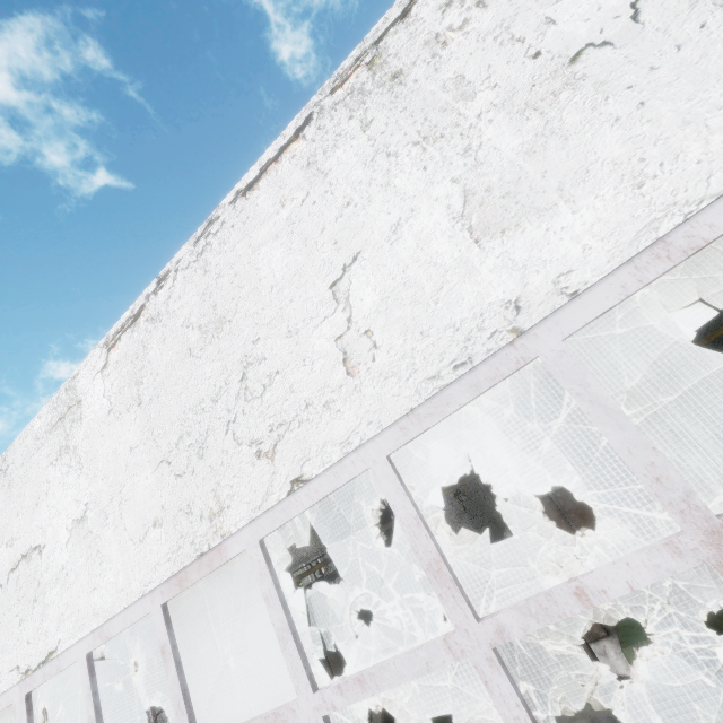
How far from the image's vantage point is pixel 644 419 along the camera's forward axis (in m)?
16.2

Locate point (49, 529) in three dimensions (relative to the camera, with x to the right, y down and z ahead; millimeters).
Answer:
(-3662, 1967, 4238)

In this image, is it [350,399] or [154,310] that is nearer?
[350,399]

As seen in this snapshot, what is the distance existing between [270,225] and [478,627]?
3.31 meters

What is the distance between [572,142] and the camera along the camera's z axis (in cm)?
213

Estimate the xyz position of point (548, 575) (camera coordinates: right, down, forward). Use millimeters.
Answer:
(3786, 4335, 7320)

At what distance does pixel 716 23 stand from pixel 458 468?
19.6 meters

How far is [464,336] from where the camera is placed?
2266 mm

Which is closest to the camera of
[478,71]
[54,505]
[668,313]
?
[478,71]

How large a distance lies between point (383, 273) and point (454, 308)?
60 cm

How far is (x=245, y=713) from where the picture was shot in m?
13.8

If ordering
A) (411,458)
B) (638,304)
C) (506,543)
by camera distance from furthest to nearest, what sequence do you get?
(411,458) > (638,304) > (506,543)

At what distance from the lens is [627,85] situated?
2037 millimetres

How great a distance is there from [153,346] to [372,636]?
9.20 metres

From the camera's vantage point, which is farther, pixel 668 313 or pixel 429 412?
pixel 668 313

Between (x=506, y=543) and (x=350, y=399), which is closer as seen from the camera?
(x=350, y=399)

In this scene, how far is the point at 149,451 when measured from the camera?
3570 millimetres

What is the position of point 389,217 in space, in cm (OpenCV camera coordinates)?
(20, -106, 265)

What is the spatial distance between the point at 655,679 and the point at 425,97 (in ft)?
26.5

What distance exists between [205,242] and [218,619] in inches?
1604

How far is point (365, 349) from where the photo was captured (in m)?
2.59

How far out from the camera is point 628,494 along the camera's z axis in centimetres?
691

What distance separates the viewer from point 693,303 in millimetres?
16000
